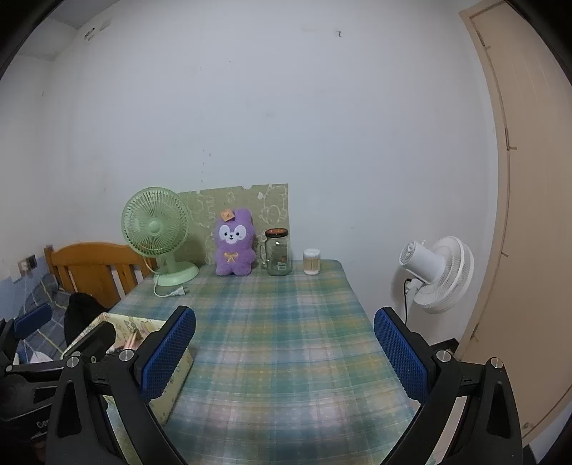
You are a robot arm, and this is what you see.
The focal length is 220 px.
<question>Check this for me: is the purple plush toy wider than 30 cm?</question>
<answer>No.</answer>
<question>The white fan seen at (x=442, y=270) stays where it is. Does the green fan seen at (x=156, y=218) need to be moved left or right to reach it?</question>
<answer>Right.</answer>
<question>To reach the purple plush toy, does the white fan seen at (x=442, y=270) need to go left or right, judging by the image?</question>
<answer>Left.</answer>
